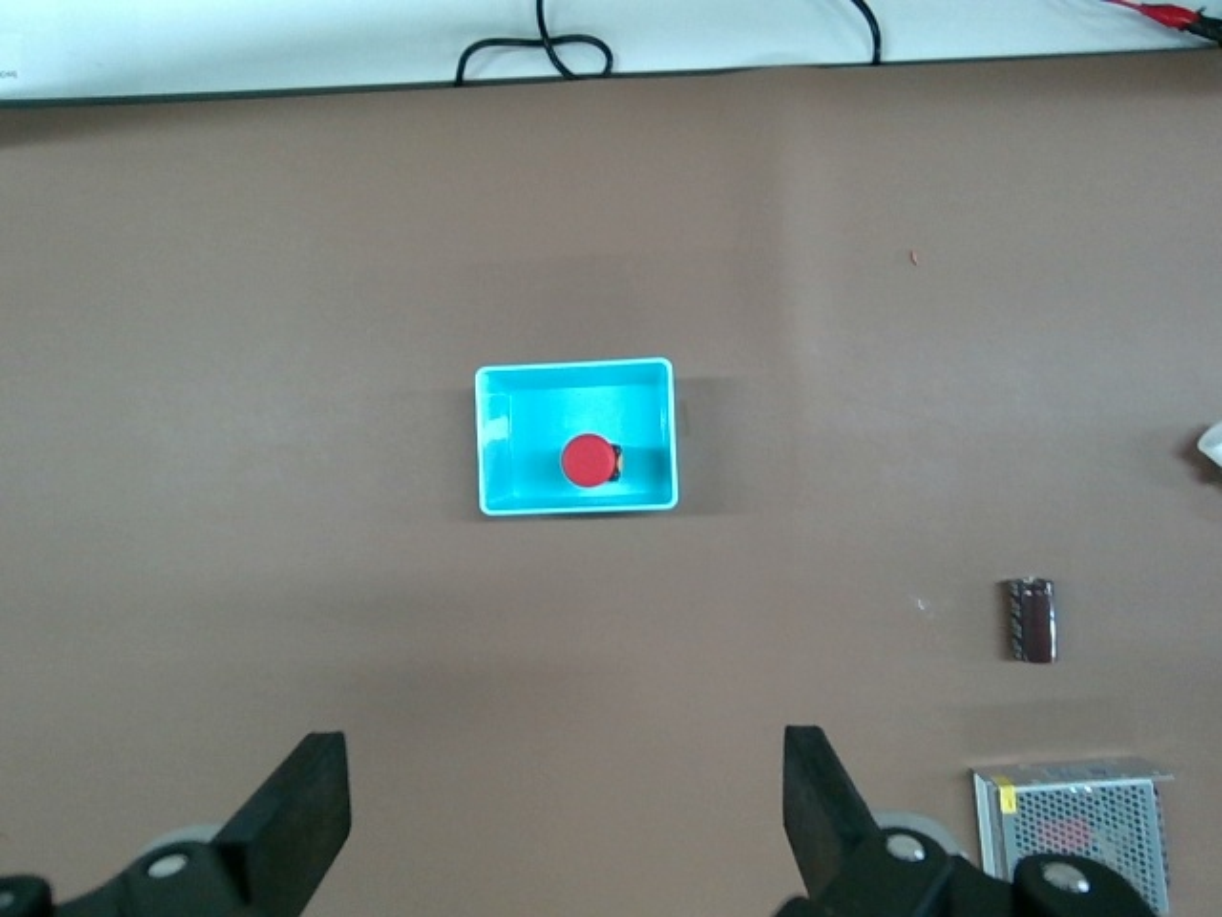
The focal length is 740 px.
The true width of the button is 1.7 inches.
The distance between the camera and the button comes out to 20.7 inches.
The distance from the box at (503, 440) to the button at (587, 461) is 3.8 inches.
